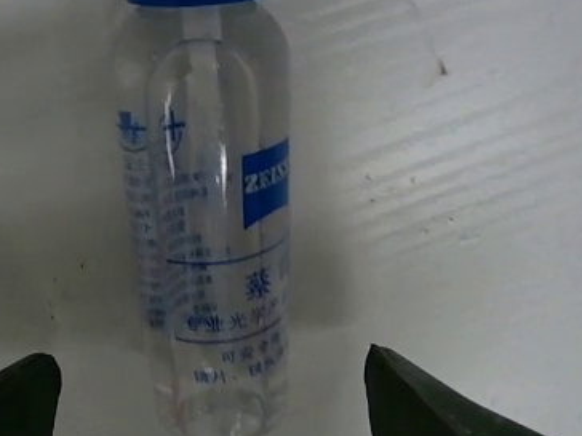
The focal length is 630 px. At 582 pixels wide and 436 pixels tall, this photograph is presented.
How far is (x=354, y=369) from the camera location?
17.6cm

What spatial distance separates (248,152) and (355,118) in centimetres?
3.5

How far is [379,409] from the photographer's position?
0.135 metres

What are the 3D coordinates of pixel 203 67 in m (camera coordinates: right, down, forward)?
(-0.015, -0.026, 0.111)

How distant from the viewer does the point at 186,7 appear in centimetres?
10.5

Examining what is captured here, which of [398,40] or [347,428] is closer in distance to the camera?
[398,40]

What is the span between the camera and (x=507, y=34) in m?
0.142

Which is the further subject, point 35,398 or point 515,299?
point 515,299

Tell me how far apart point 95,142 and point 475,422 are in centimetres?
9.3

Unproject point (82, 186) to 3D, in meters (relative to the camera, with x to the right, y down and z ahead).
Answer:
(-0.047, -0.007, 0.139)

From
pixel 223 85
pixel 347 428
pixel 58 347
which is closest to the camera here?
pixel 223 85

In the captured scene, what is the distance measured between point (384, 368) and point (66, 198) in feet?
0.259

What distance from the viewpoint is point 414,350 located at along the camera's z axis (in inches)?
6.93

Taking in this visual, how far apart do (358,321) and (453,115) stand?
0.057 meters

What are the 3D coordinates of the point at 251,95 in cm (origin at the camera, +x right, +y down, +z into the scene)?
(-0.7, -2.2, 11.6)

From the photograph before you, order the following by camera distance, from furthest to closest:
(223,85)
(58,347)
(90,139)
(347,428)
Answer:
(347,428) → (58,347) → (90,139) → (223,85)

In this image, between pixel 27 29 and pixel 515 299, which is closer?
pixel 27 29

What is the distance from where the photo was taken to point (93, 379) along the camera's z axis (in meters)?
0.162

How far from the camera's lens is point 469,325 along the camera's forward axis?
6.91 inches

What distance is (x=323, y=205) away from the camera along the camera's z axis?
15.1 centimetres

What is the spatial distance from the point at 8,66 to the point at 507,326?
0.465ft

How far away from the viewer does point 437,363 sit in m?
0.179
